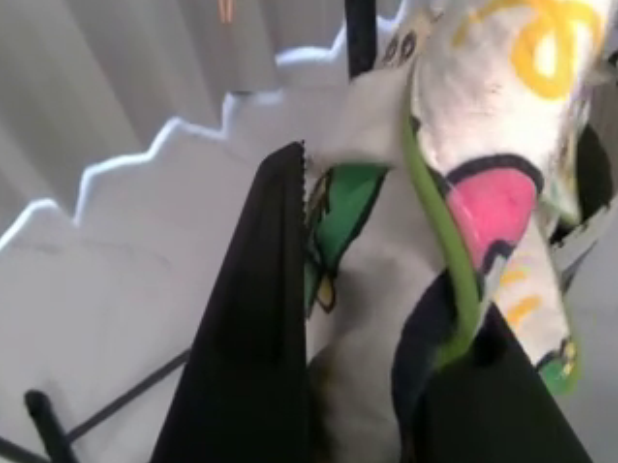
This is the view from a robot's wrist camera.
[INFO] larger camera distance pixel (113, 345) or pixel (247, 55): Pixel (247, 55).
[INFO] viewer distance to pixel (617, 270): 127 cm.
[INFO] lens-to-pixel (16, 338) distance: 129 cm.
[INFO] Distance (pixel (35, 132), pixel (113, 345)): 48 cm.
[INFO] distance between pixel (55, 293) and pixel (39, 353): 13 cm.
[INFO] estimated depth of pixel (55, 293): 134 cm.
